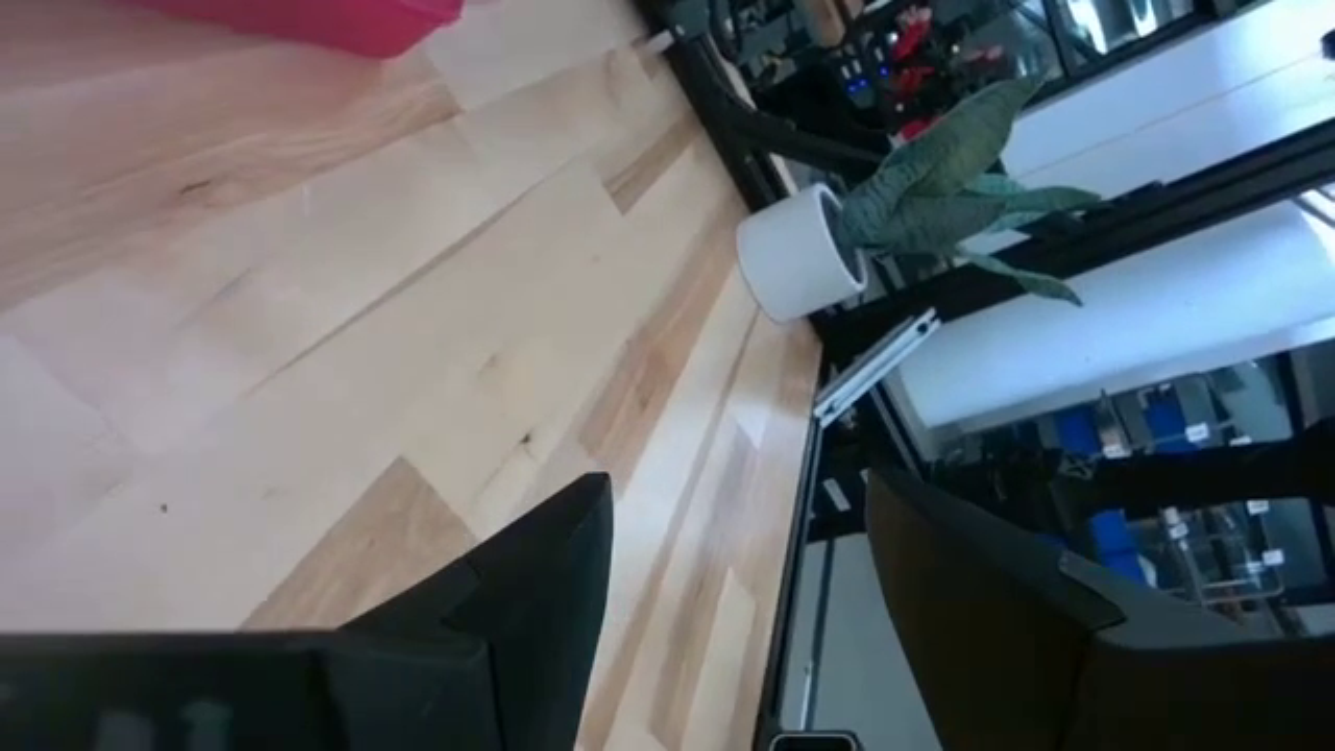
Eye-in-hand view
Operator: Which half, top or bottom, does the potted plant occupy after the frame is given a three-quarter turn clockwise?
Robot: top
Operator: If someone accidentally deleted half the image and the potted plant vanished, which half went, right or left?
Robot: right
